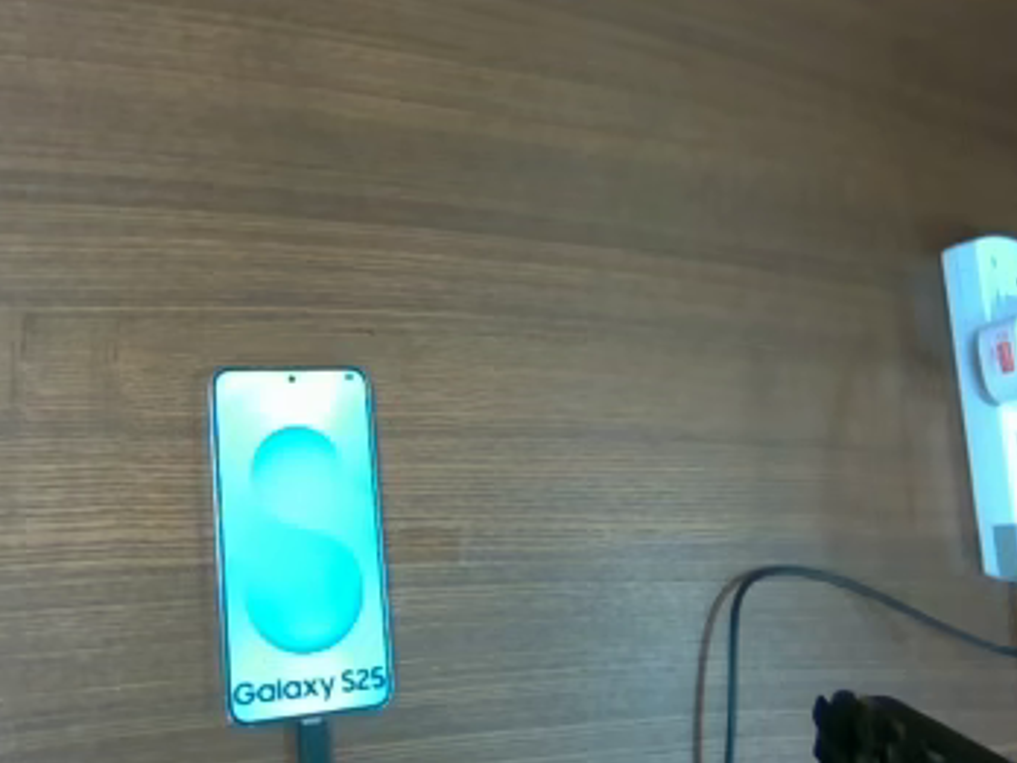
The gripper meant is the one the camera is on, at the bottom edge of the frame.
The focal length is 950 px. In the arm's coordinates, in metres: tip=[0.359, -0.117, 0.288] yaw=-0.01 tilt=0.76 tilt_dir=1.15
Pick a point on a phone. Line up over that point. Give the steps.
Phone: at (293, 413)
Where the gripper would land: (122, 647)
Error right in the picture ≈ 0.063 m
Error up in the picture ≈ 0.098 m
Picture right, in the arm's axes = (cos(yaw), sin(yaw)) = (cos(-0.01), sin(-0.01)) = (1.000, -0.010)
Picture up, in the arm's axes = (-sin(yaw), cos(yaw)) = (0.010, 1.000)
Move = error right × picture right + error up × picture up = 0.063 × (1.000, -0.010) + 0.098 × (0.010, 1.000) = (0.064, 0.097) m
Goal = tip + move = (0.359, -0.117) + (0.064, 0.097) = (0.423, -0.020) m
Length of the move = √(0.064² + 0.097²) = 0.116 m
Already lined up (within 0.02 m)? 0.116 ≥ 0.02, so no
